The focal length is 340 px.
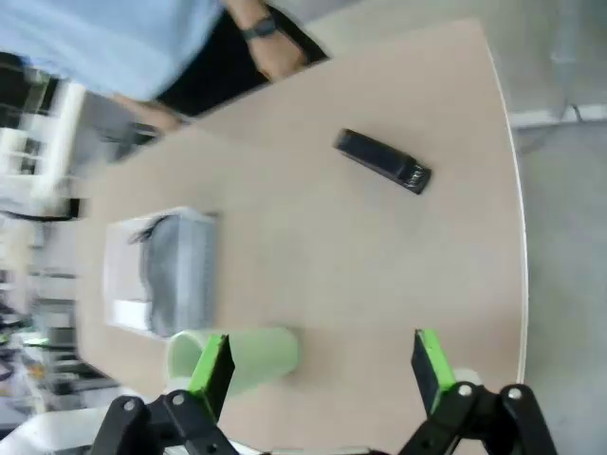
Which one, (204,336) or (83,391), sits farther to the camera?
(83,391)

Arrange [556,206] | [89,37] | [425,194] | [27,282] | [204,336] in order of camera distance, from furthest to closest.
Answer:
[27,282] → [556,206] → [89,37] → [425,194] → [204,336]

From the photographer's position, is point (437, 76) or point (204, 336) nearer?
point (204, 336)

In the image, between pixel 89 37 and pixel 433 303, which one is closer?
pixel 433 303

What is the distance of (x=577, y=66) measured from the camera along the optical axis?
2.781 ft

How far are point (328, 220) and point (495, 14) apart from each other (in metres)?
1.31

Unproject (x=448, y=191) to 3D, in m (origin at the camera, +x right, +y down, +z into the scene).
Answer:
(0.160, -0.051, 0.357)

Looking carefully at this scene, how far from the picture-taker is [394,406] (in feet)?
1.20

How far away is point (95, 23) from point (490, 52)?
1.948 ft

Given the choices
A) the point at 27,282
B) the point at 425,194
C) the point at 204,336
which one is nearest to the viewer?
the point at 204,336

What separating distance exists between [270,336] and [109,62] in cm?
55.2

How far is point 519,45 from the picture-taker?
991 mm

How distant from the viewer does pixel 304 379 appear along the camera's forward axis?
439mm

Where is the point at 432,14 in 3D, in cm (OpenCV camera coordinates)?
(55.8, -96.8, 120.7)

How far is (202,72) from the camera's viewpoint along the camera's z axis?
0.62 meters

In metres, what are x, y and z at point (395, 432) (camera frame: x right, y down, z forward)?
(0.111, 0.236, 0.357)

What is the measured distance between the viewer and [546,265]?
892 millimetres

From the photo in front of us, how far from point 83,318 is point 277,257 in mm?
846

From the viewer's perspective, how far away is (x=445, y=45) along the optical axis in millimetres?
369

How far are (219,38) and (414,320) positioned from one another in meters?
0.59

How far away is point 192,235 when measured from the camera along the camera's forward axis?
0.52 m

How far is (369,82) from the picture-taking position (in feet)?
1.42

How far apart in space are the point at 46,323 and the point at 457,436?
100.92 inches
